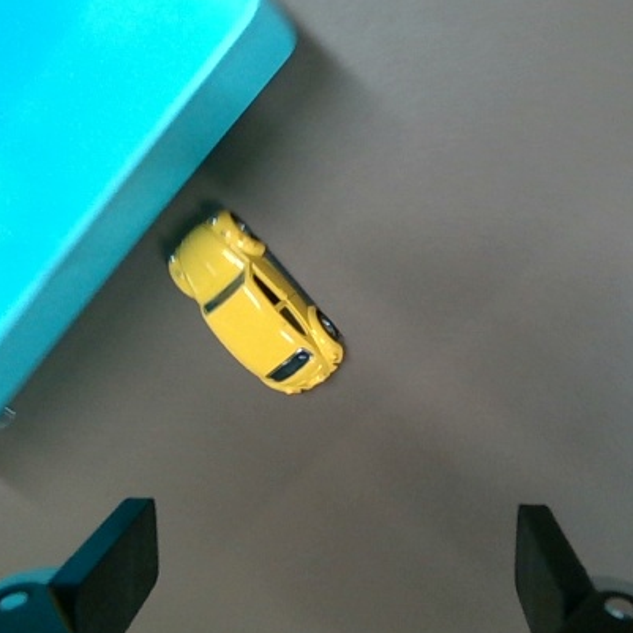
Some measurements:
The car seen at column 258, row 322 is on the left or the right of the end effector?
left
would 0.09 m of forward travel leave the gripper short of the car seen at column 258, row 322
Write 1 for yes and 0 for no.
1
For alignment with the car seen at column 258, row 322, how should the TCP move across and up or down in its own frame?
0.050 m left, then 0.041 m up
